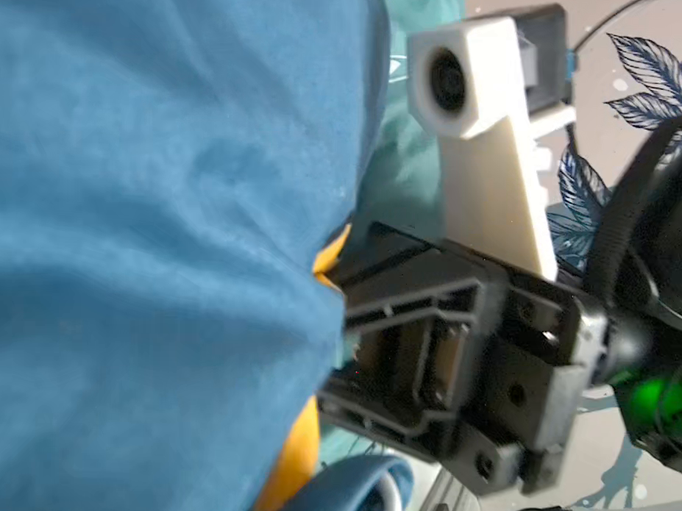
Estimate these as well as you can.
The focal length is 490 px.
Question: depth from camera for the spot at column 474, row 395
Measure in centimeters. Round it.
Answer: It's 17 cm away.

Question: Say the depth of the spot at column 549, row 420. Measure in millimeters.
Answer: Depth: 154 mm.

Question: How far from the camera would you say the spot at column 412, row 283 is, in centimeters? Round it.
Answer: About 16 cm.

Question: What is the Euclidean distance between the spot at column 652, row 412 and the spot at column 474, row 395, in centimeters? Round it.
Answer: Somewhere around 12 cm.

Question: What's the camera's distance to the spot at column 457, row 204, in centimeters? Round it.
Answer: About 19 cm.

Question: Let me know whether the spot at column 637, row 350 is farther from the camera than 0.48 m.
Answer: no

